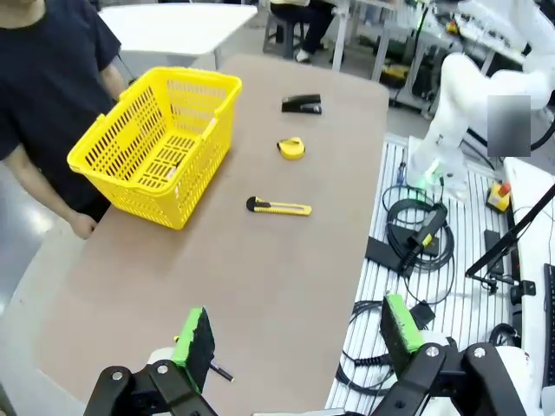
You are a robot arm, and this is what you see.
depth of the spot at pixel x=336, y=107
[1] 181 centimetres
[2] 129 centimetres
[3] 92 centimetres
[3] 92 centimetres

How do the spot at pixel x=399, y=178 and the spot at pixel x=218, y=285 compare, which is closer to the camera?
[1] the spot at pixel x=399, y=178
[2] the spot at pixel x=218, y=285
[2] the spot at pixel x=218, y=285

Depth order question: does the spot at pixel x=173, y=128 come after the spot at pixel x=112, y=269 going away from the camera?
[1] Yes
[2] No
[1] Yes

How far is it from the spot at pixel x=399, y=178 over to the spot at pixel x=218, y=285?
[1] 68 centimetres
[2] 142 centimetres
[1] 68 centimetres

